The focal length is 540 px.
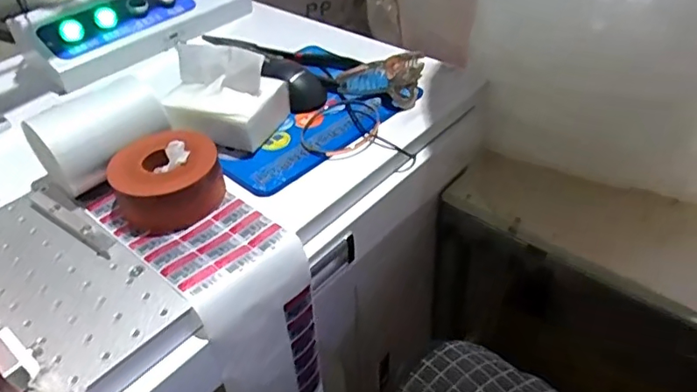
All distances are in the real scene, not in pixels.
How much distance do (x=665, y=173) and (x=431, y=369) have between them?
356 mm

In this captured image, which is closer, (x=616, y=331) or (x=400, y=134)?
(x=400, y=134)

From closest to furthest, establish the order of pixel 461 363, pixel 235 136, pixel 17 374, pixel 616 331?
pixel 17 374, pixel 461 363, pixel 235 136, pixel 616 331

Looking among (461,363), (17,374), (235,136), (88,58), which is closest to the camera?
(17,374)

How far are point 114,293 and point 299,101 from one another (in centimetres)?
29.3

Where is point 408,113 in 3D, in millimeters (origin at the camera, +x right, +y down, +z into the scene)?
(67, -93, 606)

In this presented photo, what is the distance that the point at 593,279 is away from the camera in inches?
23.62

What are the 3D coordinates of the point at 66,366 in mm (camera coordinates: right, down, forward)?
(-200, 121, 382)

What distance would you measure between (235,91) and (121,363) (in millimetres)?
294

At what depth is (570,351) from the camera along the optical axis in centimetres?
70.3

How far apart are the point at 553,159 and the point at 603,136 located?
0.075m

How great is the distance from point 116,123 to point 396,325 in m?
0.459

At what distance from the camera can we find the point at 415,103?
615mm

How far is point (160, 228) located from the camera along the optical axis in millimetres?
494

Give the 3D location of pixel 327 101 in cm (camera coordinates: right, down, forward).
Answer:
(-2.5, -11.3, 63.8)

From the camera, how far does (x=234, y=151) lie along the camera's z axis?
1.849 feet

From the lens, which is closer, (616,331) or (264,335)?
(264,335)

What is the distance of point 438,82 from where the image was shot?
0.642 meters

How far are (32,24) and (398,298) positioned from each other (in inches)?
24.24

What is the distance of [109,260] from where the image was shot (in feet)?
1.490

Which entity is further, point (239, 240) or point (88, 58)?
point (88, 58)

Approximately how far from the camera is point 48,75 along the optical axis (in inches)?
27.09

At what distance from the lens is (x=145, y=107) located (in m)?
0.523
